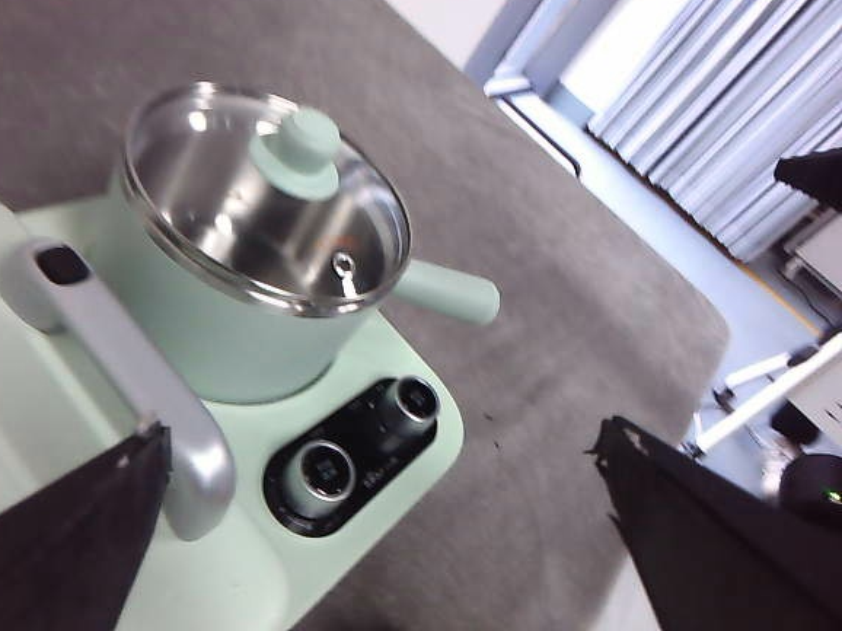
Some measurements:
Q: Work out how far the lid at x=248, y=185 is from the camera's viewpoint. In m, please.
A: About 0.331 m from the camera.
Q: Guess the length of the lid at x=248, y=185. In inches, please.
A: 6.1 in end to end.
